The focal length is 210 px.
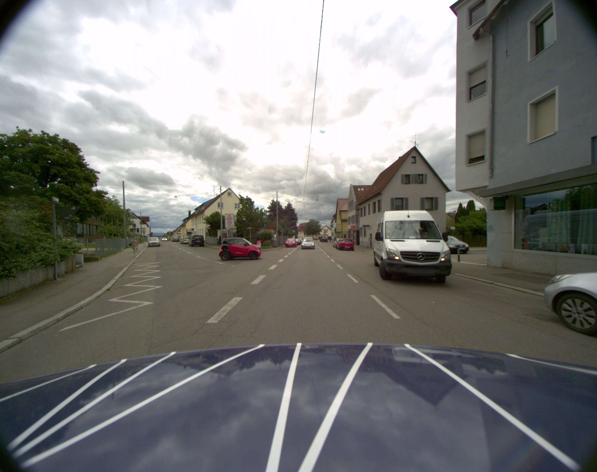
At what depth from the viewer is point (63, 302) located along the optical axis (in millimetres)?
5669

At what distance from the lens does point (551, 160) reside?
7265 mm

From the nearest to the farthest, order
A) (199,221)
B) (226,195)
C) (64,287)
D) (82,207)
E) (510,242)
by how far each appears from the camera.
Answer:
(64,287) < (510,242) < (82,207) < (226,195) < (199,221)

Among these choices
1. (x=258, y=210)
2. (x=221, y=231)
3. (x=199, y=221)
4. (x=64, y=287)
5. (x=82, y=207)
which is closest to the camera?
(x=64, y=287)

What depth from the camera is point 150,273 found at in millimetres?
10277

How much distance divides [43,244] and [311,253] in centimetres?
1673

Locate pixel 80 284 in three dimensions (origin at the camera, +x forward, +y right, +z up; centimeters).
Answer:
(789, -825, -172)

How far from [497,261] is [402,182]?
1640 cm

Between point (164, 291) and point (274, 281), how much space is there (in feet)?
11.9

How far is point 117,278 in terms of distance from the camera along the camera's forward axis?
363 inches

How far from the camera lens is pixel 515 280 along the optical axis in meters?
7.34

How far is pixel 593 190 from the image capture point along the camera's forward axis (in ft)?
21.1

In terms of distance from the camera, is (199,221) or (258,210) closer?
(258,210)

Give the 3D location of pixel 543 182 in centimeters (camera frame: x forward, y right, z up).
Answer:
(661, 769, 177)

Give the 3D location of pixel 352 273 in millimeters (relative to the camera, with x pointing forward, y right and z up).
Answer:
(9245, 2328, -1549)

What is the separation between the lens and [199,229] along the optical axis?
52.0 meters

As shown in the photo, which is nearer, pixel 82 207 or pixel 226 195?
pixel 82 207

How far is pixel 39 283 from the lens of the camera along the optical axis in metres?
7.33

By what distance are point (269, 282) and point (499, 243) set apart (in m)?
10.2

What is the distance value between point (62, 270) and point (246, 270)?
782 centimetres

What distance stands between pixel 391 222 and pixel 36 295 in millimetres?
11778

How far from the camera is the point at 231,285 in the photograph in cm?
745

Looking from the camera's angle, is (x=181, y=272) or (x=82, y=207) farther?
(x=82, y=207)
